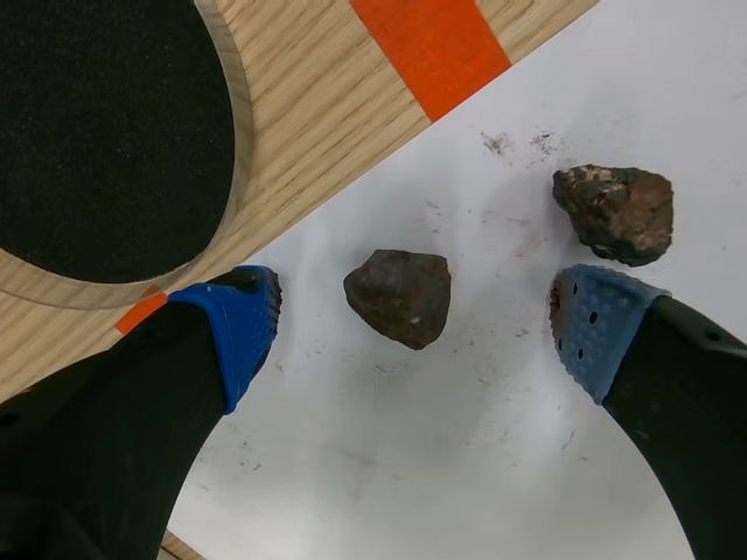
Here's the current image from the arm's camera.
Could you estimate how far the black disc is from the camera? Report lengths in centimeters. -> ~10 cm.
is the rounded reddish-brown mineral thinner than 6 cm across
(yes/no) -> Yes.
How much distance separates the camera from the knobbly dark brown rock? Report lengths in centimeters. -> ~9 cm.
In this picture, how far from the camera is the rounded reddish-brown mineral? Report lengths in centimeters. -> ~10 cm.
